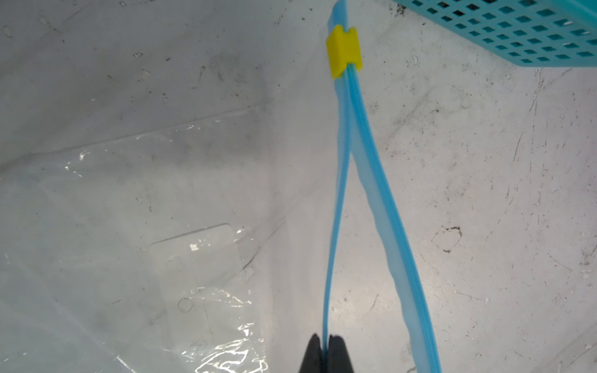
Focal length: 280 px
pixel [250, 204] distance from lens ... 0.191 meters
estimated 3D distance, pixel [578, 10] to pixel [129, 363] ... 0.285 meters
deeper object, pixel [506, 312] vs pixel [578, 10] ... Pixel [506, 312]
pixel [127, 275] distance from viewpoint ... 0.189 meters
depth reading for pixel [462, 325] ... 0.213 meters
pixel [129, 363] distance from lens ... 0.195 meters
